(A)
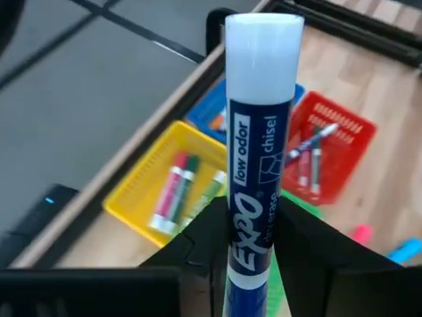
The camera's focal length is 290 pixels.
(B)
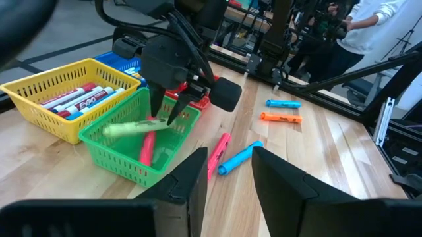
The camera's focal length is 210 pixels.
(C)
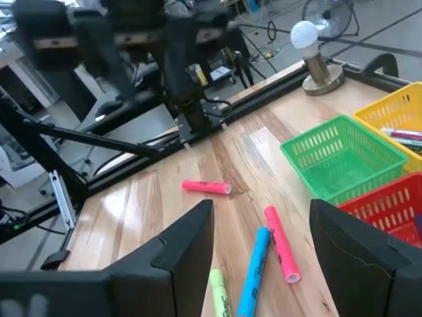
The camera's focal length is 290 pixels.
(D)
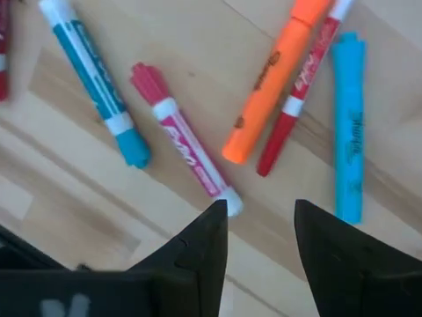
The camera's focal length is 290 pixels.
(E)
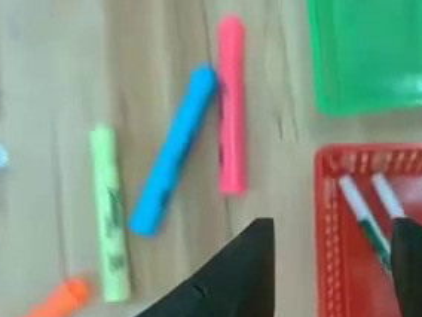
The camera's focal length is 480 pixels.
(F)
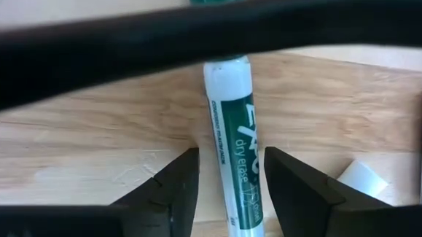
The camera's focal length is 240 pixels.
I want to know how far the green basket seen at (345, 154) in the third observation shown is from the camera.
It's 17.1 inches away.
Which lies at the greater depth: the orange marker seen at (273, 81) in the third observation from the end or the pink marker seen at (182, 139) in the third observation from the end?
That would be the pink marker.
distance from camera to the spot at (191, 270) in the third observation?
The depth is 2.9 inches.
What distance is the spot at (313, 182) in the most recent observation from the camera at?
2.8 inches, roughly.
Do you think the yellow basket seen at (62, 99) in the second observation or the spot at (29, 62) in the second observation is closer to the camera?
the yellow basket seen at (62, 99) in the second observation
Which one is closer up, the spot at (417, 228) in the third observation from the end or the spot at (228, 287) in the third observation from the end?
Closer: the spot at (417, 228) in the third observation from the end
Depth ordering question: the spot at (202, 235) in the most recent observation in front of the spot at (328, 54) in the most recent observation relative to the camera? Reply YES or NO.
NO
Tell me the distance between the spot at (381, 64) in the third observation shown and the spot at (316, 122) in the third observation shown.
My estimate is 7.6 inches.
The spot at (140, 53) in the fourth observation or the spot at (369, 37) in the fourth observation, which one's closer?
The spot at (369, 37) in the fourth observation, I think.
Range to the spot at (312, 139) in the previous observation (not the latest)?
12.6 inches from the camera.
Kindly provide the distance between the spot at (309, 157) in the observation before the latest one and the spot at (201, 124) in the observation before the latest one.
Best guess: 3.1 inches.
